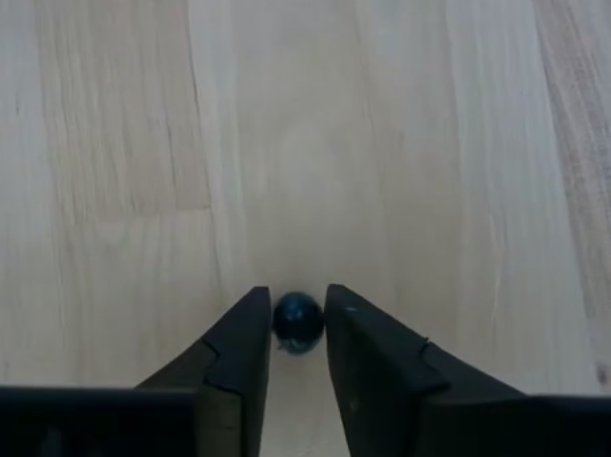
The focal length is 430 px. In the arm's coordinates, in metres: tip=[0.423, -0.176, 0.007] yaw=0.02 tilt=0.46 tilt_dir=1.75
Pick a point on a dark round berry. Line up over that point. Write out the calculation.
Dark round berry: at (296, 320)
Where the gripper would land: (288, 307)
Gap right in the picture ≈ 0.003 m
Gap up in the picture ≈ -0.003 m
Picture right, in the arm's axes = (cos(yaw), sin(yaw)) = (cos(0.02), sin(0.02)) = (1.000, 0.020)
Picture up, in the arm's axes = (-sin(yaw), cos(yaw)) = (-0.020, 1.000)
Move = gap right · picture right + gap up · picture up = 0.003 · (1.000, 0.020) + (-0.003) · (-0.020, 1.000) = (0.003, -0.003) m
Target = tip + move = (0.423, -0.176) + (0.003, -0.003) = (0.426, -0.179) m
Length of the move = √(0.003² + (-0.003)²) = 0.004 m
Lined up before the move (within 0.02 m)? 0.004 < 0.02, so yes
